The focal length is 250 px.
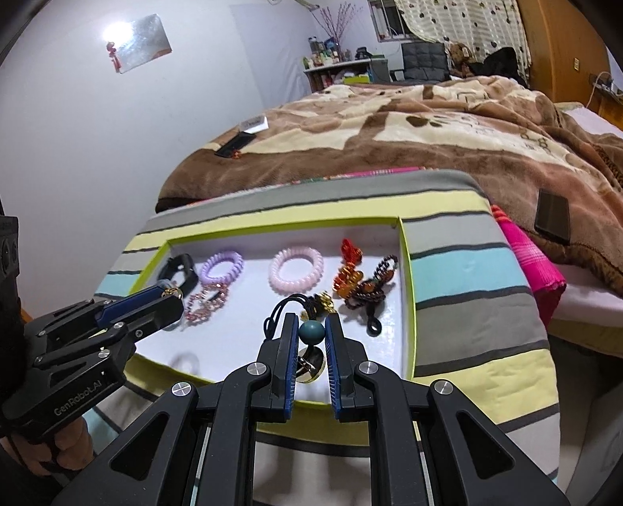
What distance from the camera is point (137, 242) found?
381 millimetres

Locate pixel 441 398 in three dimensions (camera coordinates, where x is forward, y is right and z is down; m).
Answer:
(0.058, 0.041, 0.045)

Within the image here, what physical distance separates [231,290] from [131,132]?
59.16 inches

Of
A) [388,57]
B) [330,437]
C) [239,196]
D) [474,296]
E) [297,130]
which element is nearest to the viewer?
[330,437]

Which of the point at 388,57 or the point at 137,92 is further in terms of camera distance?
the point at 388,57

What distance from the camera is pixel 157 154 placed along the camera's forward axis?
123.4 cm

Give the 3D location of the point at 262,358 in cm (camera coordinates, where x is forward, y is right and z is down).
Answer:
(8.5, -1.8, 4.0)

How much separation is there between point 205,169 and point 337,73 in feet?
6.970

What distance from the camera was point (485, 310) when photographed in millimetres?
143

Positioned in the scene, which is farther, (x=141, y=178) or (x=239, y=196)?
(x=141, y=178)

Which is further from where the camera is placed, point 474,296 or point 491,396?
point 474,296

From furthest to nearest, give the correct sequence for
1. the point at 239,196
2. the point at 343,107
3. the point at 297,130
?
the point at 343,107 > the point at 297,130 > the point at 239,196

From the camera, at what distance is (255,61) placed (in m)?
1.547

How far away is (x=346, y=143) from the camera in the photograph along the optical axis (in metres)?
0.603

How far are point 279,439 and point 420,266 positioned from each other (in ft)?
0.557

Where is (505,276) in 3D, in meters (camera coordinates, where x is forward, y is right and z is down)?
(0.155, 0.161, 0.018)

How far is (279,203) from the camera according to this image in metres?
0.319

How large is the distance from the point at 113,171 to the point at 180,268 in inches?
53.15

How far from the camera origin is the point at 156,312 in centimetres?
12.9

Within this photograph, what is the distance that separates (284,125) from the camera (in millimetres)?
849

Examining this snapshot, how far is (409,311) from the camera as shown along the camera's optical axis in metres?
0.140

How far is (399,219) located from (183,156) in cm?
163.6

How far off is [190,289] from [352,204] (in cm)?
20.4
